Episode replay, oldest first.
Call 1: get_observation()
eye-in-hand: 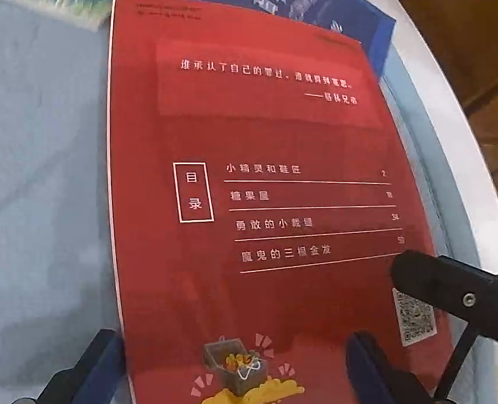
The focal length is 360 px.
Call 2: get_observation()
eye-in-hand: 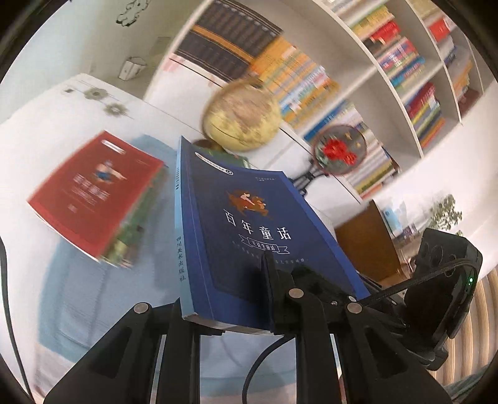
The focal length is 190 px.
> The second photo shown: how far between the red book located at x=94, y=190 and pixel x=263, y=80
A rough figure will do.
~53 cm.
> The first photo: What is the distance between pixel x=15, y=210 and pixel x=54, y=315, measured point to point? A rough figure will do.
~4 cm.
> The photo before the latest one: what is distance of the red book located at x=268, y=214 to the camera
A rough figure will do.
~15 cm.
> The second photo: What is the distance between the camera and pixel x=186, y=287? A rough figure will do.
~8 cm.
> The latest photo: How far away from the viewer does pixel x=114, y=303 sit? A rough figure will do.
~20 cm.
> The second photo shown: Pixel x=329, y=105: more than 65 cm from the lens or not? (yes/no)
No.
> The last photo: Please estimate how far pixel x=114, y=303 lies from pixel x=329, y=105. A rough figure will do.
~71 cm.
